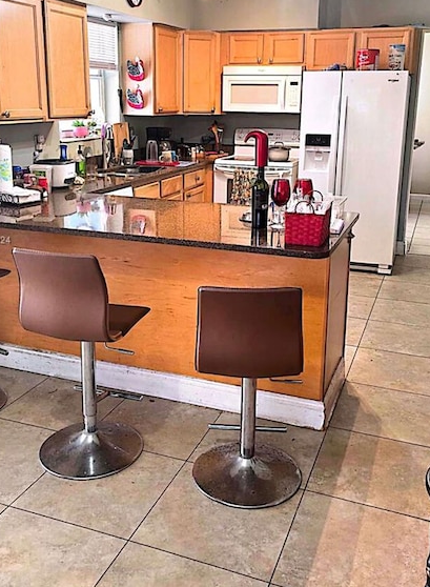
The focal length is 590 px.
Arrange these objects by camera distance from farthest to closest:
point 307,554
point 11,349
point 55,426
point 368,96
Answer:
1. point 368,96
2. point 11,349
3. point 55,426
4. point 307,554

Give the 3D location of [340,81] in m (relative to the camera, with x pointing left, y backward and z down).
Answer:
(-1.10, -5.05, -1.86)

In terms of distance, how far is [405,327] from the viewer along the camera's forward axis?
4.17 meters

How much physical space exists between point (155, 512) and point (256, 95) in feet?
14.5

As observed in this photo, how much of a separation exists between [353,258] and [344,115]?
1.31 metres

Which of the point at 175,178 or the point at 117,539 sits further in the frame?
the point at 175,178

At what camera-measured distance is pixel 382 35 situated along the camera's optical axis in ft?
17.2

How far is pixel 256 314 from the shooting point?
84.5 inches

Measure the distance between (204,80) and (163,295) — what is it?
11.3 feet

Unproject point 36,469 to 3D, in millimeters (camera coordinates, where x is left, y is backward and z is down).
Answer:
(773, -2613, 756)

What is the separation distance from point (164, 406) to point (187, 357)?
0.29 meters

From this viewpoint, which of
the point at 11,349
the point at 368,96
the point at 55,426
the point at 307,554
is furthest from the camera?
the point at 368,96

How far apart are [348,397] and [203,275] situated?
1066mm

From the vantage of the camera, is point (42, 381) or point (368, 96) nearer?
point (42, 381)

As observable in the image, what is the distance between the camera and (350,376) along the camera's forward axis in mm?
3486

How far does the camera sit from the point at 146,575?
2.08 meters

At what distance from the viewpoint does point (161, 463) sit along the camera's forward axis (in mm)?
2670

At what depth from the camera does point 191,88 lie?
572 centimetres

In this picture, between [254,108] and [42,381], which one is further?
[254,108]

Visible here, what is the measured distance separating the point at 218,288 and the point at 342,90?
142 inches

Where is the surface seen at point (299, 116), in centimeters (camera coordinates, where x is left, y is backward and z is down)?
(-88, -601, -185)

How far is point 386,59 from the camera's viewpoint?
5.30 metres

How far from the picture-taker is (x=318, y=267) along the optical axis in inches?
107
